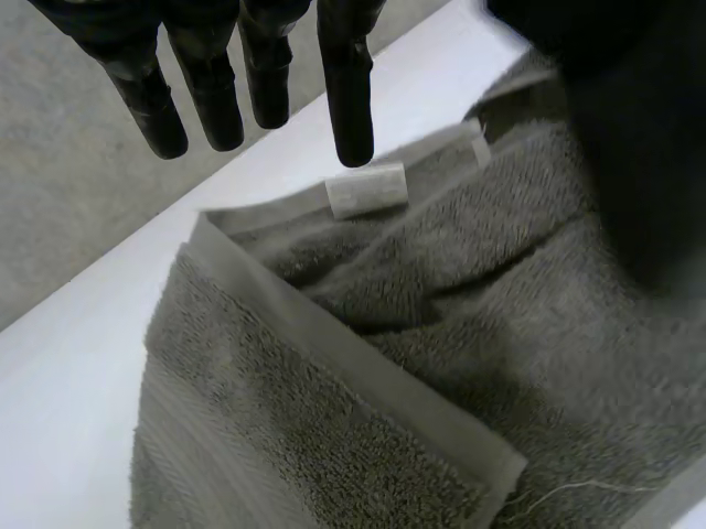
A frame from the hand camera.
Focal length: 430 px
Input: What distance is the surface at (24, 18) from the camera at?
Output: Roughly 47.5 centimeters.
Input: How far away does the surface at (98, 208) sit from the point where this was shot?
Output: It's roughly 57.4 centimeters from the lens.
Input: Is the surface at (24, 126) out past 30 centimeters from the camera?
Output: Yes
Input: Tell me how far into the scene the surface at (309, 173) sits, measured from the camera.
Output: 49.3 centimeters or so.
Input: Tell me how far into the scene the surface at (143, 191) sits, measured from the camera.
Output: Looks like 59.5 centimeters.
